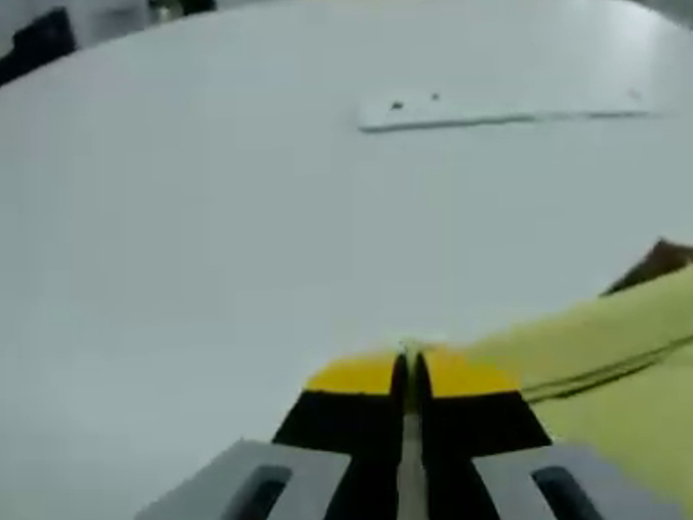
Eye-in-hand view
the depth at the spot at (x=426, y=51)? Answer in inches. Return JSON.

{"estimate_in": 13.8}

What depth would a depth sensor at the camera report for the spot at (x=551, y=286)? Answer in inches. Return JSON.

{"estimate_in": 5.9}

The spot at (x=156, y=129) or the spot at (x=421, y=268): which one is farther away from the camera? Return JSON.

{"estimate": "spot at (x=156, y=129)"}

